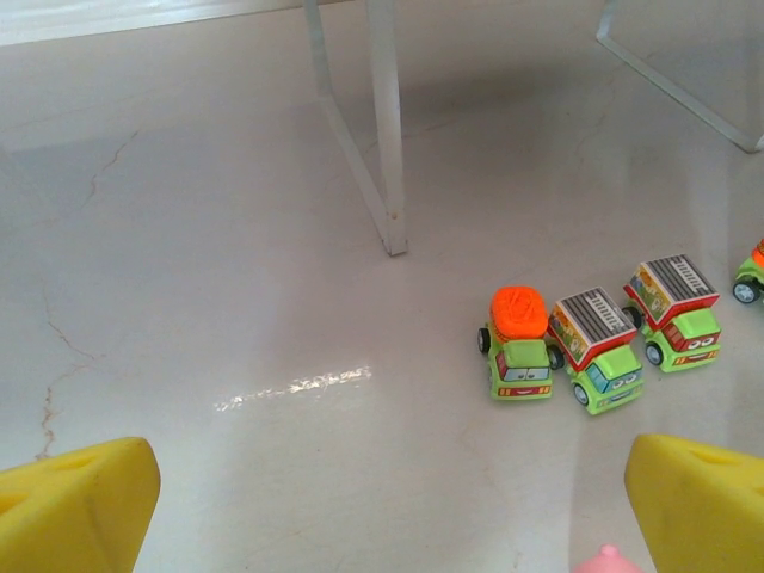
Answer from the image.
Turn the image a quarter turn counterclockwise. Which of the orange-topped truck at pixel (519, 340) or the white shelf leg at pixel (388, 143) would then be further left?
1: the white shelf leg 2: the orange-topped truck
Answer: 1
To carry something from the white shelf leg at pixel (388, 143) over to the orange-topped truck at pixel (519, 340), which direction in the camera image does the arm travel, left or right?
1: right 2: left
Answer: 1
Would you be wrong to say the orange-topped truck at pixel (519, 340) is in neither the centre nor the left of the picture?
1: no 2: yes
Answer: 1
